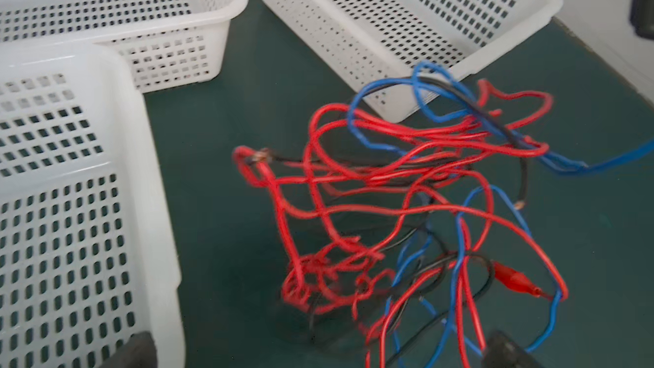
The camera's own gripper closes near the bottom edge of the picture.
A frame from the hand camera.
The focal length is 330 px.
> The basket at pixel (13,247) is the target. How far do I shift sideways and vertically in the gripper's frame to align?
left by 24.6 cm, down by 9.0 cm
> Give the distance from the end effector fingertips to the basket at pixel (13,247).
30.5 cm
